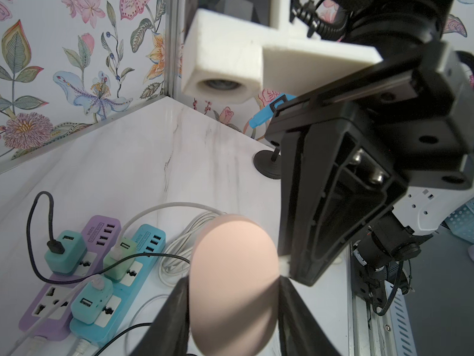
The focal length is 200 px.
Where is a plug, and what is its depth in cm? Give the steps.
Pixel: (67, 250)
Opposite edges: (48, 247), (82, 257)
Apparent size = sqrt((82 - 48)^2 + (257 - 247)^2) = 35 px
Actual size ≈ 4.8 cm
Depth = focal length * actual size / apparent size = 200 * 4.8 / 35 = 27.4 cm
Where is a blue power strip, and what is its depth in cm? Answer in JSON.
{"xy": [99, 332], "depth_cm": 25.3}
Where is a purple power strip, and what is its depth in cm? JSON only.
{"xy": [101, 230], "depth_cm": 33.8}
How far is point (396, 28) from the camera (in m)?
0.114
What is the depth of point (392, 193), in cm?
11.9
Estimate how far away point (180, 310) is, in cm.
7.5
